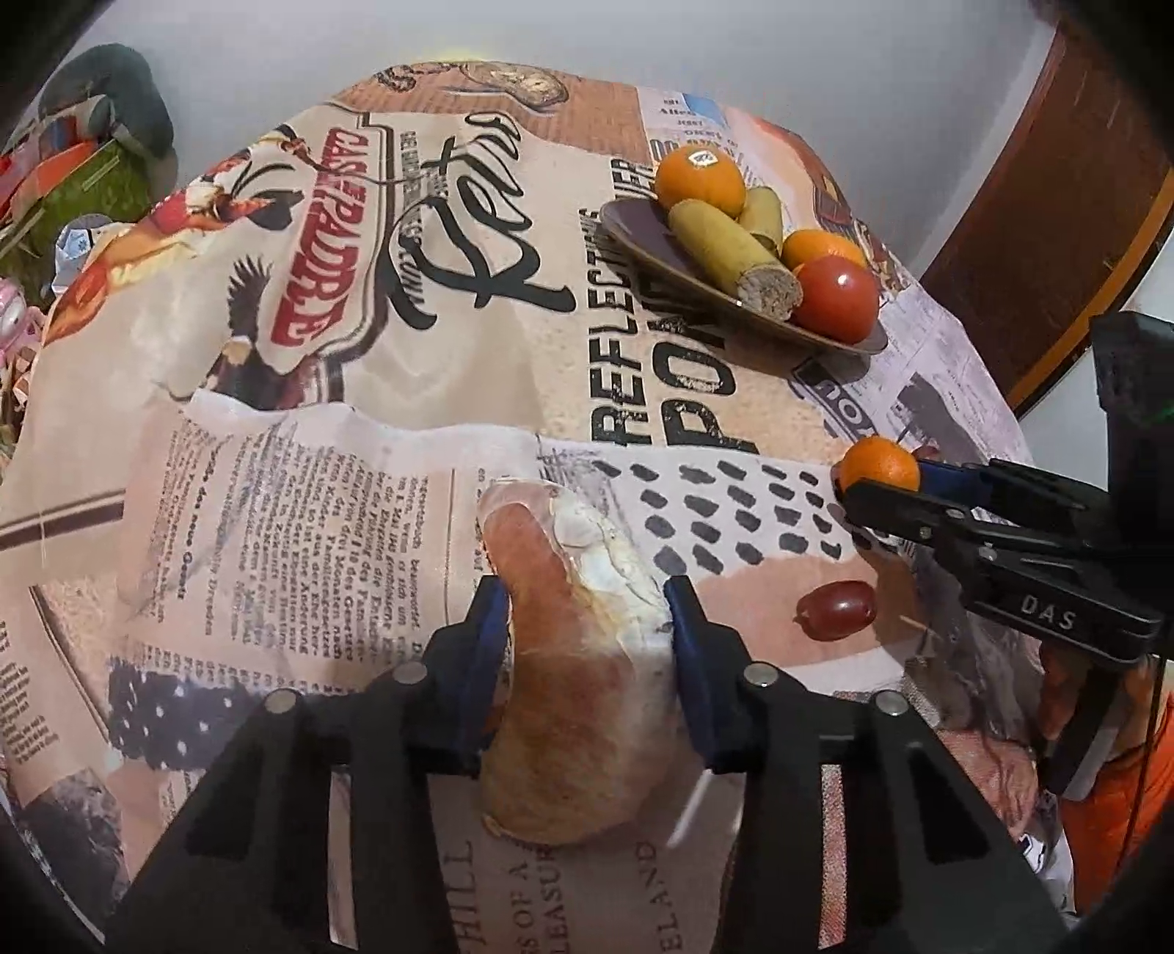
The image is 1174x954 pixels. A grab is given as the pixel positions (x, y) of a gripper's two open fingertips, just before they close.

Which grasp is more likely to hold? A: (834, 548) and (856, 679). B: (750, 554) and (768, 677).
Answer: A

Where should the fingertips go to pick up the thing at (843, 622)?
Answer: [[801, 536], [872, 679]]

